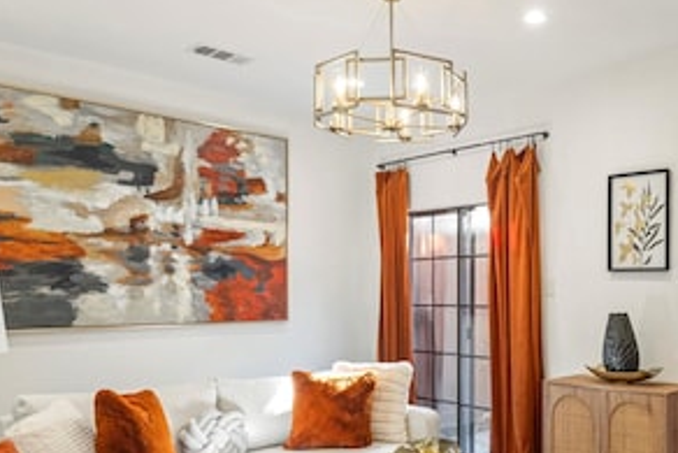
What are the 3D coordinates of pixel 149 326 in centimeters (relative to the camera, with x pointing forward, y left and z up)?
(482, 117, -67)

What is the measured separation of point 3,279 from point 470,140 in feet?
10.1

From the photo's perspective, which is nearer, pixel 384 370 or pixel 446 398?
pixel 384 370

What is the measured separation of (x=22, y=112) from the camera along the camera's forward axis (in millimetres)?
4539

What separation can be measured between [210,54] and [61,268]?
1540 millimetres

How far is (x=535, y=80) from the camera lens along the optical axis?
15.1 feet

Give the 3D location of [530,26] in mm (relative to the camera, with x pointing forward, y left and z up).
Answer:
(3681, -1038, 1068)

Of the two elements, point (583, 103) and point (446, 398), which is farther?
point (446, 398)

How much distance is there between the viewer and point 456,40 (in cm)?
397

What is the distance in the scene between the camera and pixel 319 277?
5681mm

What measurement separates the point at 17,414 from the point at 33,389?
908 mm

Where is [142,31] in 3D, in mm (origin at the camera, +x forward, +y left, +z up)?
(4180, 990, 1025)

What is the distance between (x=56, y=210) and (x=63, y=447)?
176cm

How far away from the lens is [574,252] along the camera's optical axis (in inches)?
172

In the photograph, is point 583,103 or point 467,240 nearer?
point 583,103

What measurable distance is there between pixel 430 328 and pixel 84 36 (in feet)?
9.94

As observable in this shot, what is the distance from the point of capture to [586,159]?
4343 millimetres

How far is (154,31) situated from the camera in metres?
4.17

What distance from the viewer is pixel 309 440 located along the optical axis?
13.0 feet

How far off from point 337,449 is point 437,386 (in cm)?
174

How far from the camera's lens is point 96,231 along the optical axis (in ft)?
15.4
